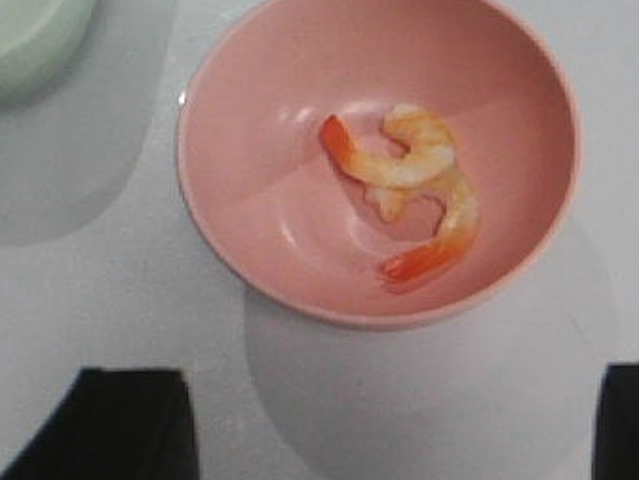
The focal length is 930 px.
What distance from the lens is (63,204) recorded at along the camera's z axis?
1.222 ft

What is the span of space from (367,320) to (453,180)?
0.273 ft

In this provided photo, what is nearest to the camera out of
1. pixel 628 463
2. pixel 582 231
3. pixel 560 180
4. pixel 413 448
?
pixel 628 463

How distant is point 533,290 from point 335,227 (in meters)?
0.077

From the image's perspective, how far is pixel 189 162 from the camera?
1.010 ft

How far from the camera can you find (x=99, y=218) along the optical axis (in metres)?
0.369

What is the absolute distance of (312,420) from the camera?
0.333 m

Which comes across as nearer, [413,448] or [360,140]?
[413,448]

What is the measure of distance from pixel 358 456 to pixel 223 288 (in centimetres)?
7.9

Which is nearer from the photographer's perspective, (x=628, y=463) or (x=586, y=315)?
(x=628, y=463)

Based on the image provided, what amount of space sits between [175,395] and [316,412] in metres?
0.229

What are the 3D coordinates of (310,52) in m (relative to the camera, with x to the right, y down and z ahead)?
(-0.003, -0.070, 0.348)

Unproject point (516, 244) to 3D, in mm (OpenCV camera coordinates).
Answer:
(66, 2, 314)

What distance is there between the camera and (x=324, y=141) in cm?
35.9

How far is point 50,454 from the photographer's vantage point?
9.9 cm

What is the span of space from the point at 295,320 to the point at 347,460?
0.053 metres

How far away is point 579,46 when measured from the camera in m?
0.386

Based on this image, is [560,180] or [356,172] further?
[356,172]

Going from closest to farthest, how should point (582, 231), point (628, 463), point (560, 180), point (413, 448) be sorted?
point (628, 463) → point (560, 180) → point (413, 448) → point (582, 231)

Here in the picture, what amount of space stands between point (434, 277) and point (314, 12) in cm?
10.6

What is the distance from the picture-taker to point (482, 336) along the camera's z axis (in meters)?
0.340

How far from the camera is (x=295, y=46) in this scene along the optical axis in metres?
0.344

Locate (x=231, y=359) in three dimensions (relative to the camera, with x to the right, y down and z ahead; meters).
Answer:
(-0.032, 0.043, 0.343)
